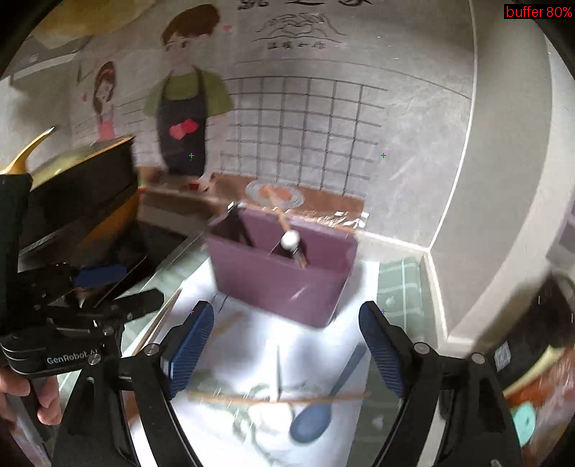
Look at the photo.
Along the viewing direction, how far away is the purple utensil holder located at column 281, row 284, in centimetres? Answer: 26.1 centimeters from the camera.
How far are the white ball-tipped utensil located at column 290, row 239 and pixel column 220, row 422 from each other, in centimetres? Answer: My estimate is 23.5 centimeters.
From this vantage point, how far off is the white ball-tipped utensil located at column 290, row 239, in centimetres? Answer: 27.8 centimeters from the camera.
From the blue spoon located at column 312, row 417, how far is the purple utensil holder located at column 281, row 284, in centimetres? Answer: My estimate is 16.3 centimeters.
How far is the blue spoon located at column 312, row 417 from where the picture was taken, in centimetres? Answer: It's 18.4 centimeters away.
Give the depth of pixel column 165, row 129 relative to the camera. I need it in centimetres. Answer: Estimated at 40.4 centimeters.
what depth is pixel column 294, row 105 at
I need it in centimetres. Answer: 30.5 centimeters from the camera.
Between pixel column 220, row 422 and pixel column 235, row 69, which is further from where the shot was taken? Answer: Pixel column 235, row 69 is the more distant one.
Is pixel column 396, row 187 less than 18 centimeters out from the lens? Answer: no
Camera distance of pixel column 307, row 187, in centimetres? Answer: Its depth is about 38.1 centimeters.
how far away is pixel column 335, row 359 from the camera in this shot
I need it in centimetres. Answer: Pixel column 335, row 359 sits about 24.7 centimeters away.
